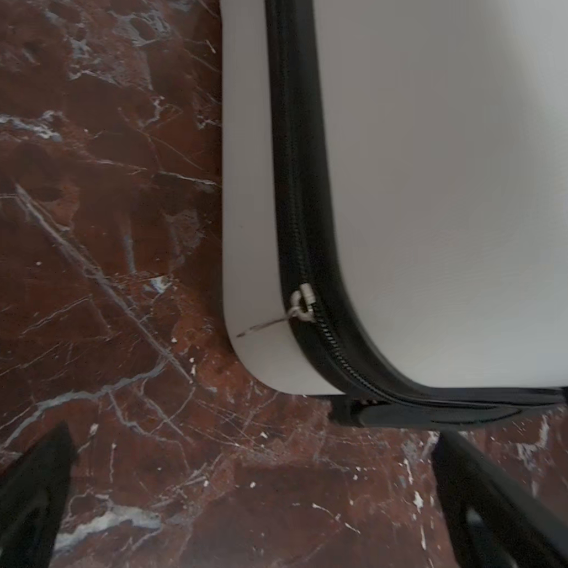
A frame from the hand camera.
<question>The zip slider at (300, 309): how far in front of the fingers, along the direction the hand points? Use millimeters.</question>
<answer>Roughly 58 mm.</answer>
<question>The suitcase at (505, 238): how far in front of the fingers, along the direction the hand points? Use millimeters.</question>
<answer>Roughly 31 mm.</answer>
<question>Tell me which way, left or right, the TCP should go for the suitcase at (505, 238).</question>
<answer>The answer is right.</answer>
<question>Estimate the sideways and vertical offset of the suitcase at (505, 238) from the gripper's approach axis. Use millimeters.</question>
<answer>You'd move 72 mm right and 41 mm up.</answer>
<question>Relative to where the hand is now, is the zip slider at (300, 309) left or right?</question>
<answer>It's right for the zip slider at (300, 309).</answer>
